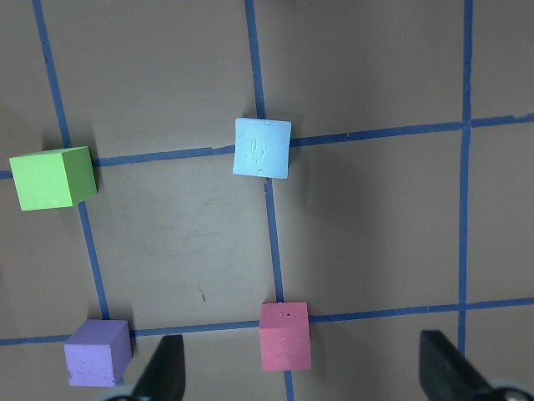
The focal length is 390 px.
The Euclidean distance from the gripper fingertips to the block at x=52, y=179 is 0.367 metres.
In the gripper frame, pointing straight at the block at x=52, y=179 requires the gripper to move up.
